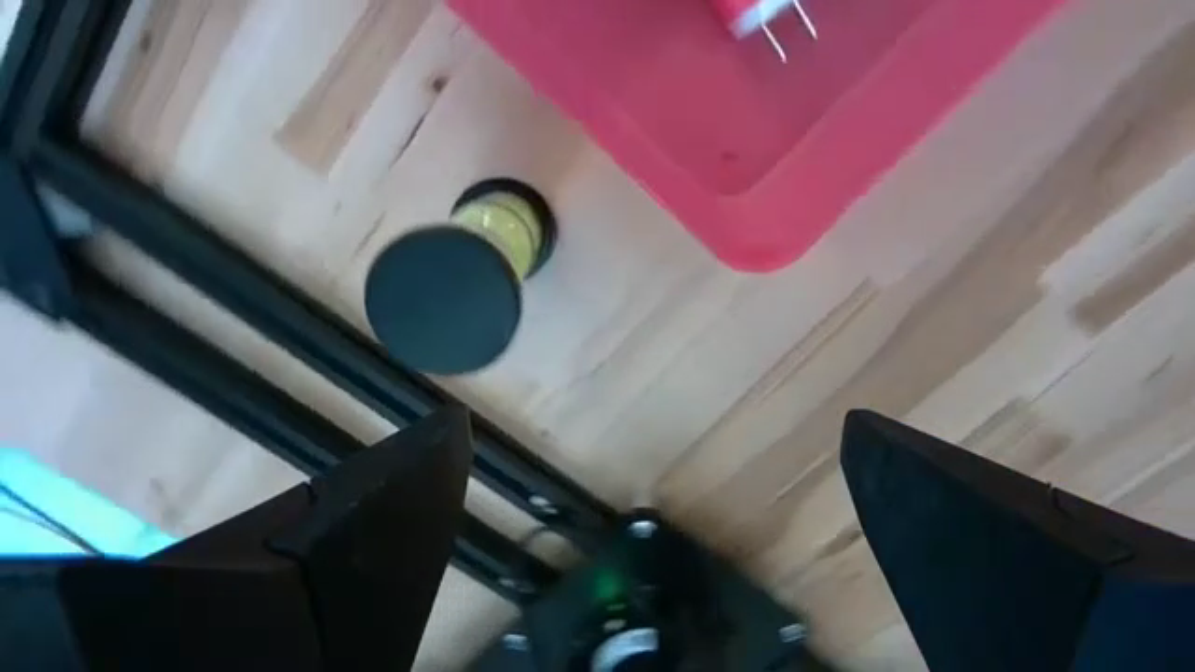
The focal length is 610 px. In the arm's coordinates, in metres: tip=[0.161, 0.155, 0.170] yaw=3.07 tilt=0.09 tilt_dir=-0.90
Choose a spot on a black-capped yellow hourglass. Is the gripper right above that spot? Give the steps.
Black-capped yellow hourglass: at (452, 288)
Going straight down, the gripper lands at: (648, 279)
Error right in the image ≈ -0.057 m
Error up in the image ≈ 0.015 m
Image right, in the arm's axes = (cos(yaw), sin(yaw)) = (cos(3.07), sin(3.07)) = (-0.997, 0.072)
Image up, in the arm's axes = (-sin(yaw), cos(yaw)) = (-0.072, -0.997)
Move = error right × image right + error up × image up = -0.057 × (-0.997, 0.072) + 0.015 × (-0.072, -0.997) = (0.056, -0.019) m
New position = tip + move = (0.161, 0.155) + (0.056, -0.019) = (0.217, 0.136) m
Length of the move = √(0.056² + (-0.019)²) = 0.059 m
Lined up (within 0.02 m)? 0.059 ≥ 0.02, so no
